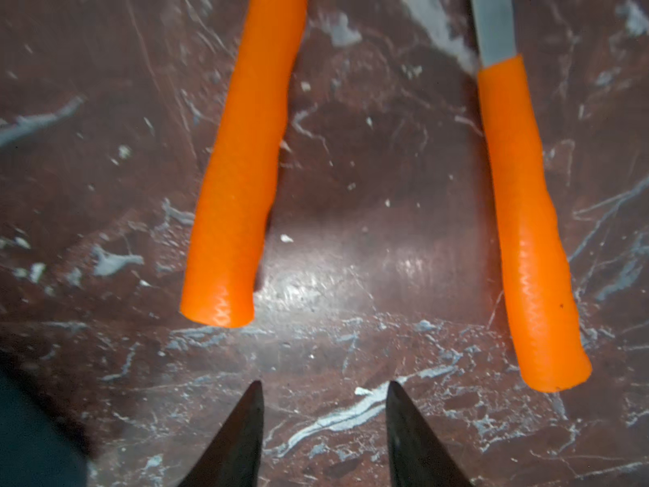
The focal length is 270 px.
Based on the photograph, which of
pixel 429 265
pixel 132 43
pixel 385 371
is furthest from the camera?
pixel 385 371

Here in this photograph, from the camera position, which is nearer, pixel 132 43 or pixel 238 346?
pixel 132 43

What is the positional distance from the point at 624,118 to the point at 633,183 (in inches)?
1.13

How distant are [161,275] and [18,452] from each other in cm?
11.2

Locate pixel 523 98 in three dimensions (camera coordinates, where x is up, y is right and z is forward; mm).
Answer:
(49, 72, 98)

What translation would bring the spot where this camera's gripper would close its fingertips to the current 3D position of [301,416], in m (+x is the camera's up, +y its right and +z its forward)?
(-0.052, -0.015, 0.077)

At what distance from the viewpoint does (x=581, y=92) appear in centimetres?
10.7

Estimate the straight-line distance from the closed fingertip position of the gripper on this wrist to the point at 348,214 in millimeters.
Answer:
69

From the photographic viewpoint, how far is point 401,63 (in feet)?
0.34

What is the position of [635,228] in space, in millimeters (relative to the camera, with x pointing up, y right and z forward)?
(6, 147, 129)

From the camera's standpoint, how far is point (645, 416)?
0.18 m

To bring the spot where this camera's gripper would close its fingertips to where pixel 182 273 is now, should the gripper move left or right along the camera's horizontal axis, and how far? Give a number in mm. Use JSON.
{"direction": "left", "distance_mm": 71}

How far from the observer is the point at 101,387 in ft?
0.53

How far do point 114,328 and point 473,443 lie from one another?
0.23 metres

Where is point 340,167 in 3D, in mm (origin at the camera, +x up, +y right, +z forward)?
(31, 7, 117)

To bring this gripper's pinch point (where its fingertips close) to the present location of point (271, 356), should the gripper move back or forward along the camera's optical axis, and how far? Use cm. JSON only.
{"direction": "forward", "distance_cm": 5.9}

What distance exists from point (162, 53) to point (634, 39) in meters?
0.18

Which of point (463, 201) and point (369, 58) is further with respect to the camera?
point (463, 201)

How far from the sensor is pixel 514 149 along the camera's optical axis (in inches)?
4.05

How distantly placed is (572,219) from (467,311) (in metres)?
0.06

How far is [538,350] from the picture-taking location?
12.8 cm

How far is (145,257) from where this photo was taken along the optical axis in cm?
13.2

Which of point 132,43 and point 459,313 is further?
point 459,313

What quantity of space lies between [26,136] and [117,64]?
0.165ft

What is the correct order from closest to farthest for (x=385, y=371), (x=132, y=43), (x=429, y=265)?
(x=132, y=43) < (x=429, y=265) < (x=385, y=371)

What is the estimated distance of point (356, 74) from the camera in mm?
104

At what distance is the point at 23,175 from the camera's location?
0.12 meters
